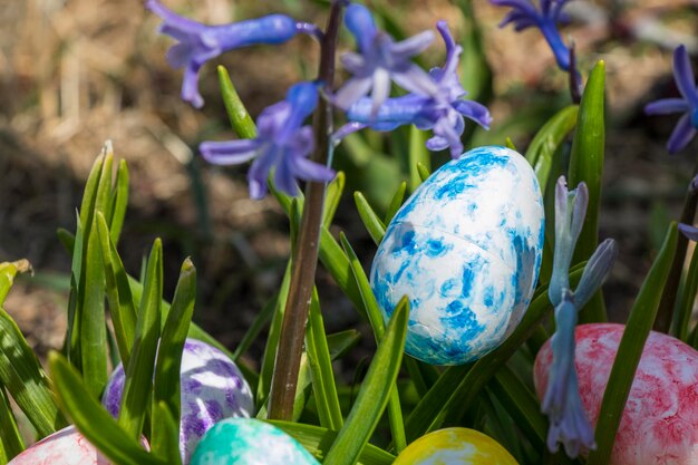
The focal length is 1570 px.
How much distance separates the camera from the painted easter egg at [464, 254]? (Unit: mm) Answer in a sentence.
The depth of the painted easter egg at [464, 254] is 394 mm.

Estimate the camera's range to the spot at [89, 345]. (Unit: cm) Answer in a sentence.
The distance from the camera to the spot at [89, 345] is 43.7 cm.

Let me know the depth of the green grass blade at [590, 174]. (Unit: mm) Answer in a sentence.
The distance from the camera to the green grass blade at [590, 174] is 447 mm.

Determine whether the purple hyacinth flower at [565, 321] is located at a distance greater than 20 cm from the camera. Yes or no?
yes

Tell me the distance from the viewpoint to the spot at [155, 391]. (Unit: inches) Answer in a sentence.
The spot at [155, 391] has a depth from the camera of 15.2 in.

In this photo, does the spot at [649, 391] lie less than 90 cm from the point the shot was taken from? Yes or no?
yes

